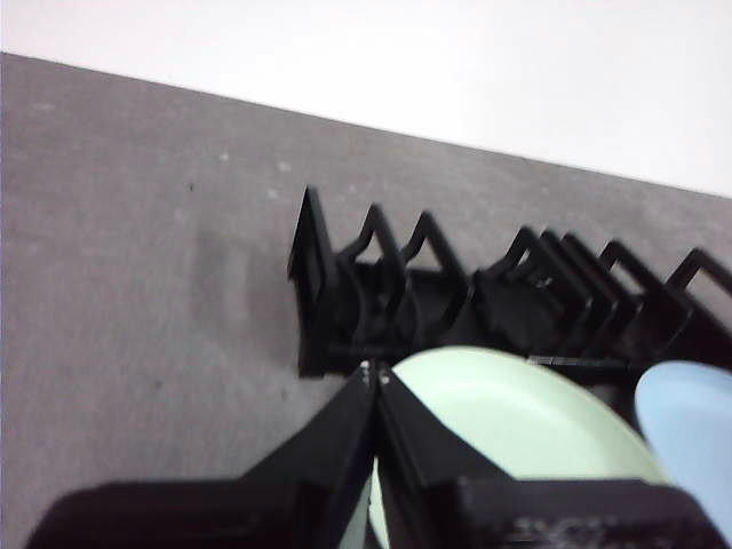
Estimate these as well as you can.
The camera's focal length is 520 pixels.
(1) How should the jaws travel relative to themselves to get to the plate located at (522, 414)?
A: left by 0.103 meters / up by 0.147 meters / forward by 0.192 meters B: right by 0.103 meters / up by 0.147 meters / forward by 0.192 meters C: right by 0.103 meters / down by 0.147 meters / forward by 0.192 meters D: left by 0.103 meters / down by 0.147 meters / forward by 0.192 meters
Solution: C
